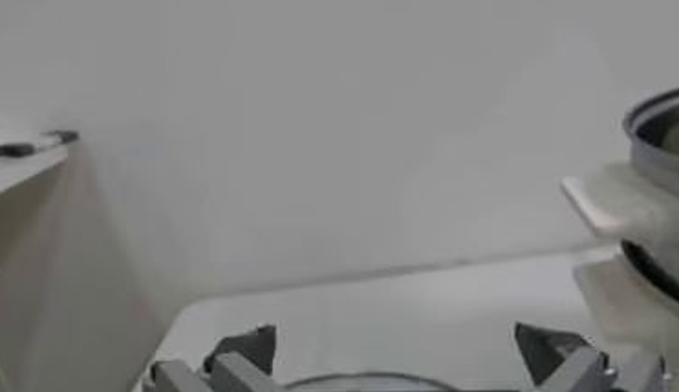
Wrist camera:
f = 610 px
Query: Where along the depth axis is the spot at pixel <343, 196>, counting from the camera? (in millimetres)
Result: roughly 698 millimeters
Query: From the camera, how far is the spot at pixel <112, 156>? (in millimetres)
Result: roughly 703 millimeters
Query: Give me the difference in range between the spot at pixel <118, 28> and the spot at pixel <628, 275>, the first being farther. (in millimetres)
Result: roughly 323 millimeters
